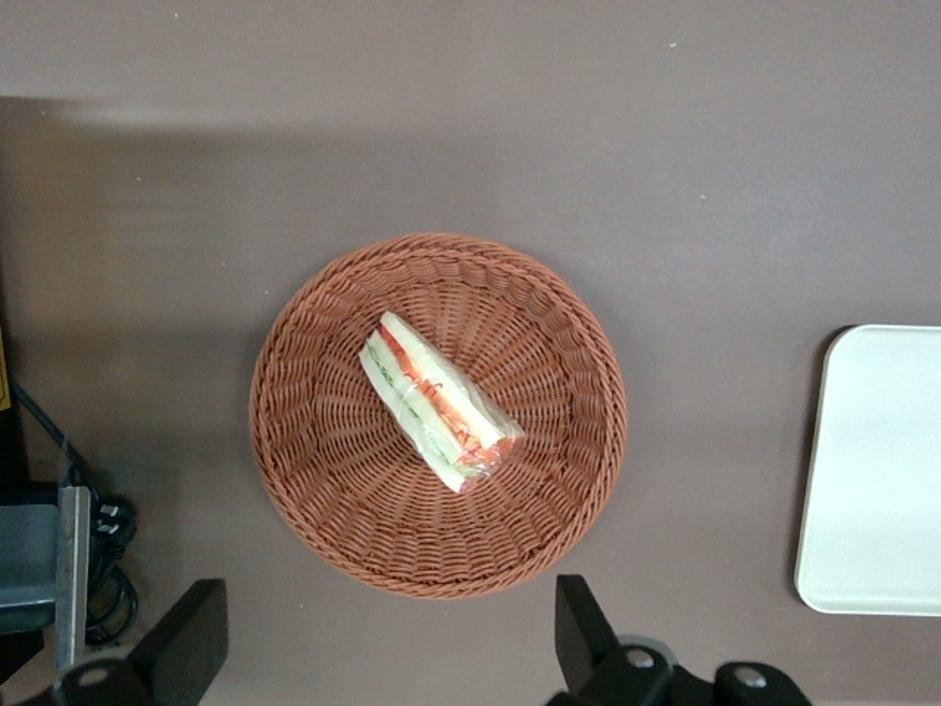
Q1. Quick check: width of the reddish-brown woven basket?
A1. 0.291 meters

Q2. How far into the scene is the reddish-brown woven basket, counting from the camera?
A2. 0.492 meters

